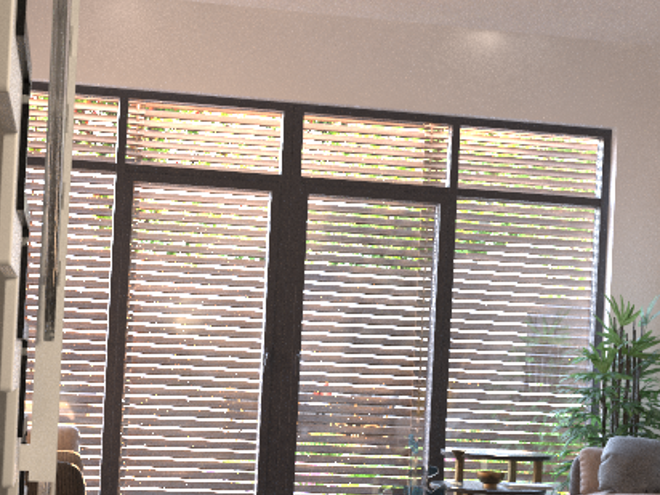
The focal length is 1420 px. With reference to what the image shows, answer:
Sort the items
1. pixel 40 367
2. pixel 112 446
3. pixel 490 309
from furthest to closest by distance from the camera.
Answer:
pixel 490 309 > pixel 112 446 > pixel 40 367

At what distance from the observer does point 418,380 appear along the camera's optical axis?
9.80 m

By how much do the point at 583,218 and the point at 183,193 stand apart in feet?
9.32

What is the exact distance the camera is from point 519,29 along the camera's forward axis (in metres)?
9.48

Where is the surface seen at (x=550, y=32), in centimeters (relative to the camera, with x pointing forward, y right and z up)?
(953, 146, 142)

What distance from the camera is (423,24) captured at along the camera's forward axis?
9808mm

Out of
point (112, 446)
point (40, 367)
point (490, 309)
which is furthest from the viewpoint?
point (490, 309)

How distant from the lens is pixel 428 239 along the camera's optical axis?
9890 mm

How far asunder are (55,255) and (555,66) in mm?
7882

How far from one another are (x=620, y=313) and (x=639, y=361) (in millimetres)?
756

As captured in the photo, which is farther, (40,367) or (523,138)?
(523,138)

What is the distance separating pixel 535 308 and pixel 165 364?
263cm

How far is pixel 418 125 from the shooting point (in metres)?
9.94

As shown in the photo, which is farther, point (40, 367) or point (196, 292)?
point (196, 292)

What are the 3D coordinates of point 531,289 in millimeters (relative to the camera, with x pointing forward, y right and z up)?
(10005, 1418, -297)

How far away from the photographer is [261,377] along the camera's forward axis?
9.53 m

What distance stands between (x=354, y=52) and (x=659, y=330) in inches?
114

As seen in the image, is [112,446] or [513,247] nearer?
[112,446]

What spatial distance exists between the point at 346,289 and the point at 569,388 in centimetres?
175

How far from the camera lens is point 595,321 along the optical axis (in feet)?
32.8

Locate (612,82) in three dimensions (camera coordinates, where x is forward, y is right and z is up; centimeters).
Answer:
(1004, 198, 115)

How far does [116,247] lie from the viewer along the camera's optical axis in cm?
942

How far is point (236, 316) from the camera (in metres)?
9.60
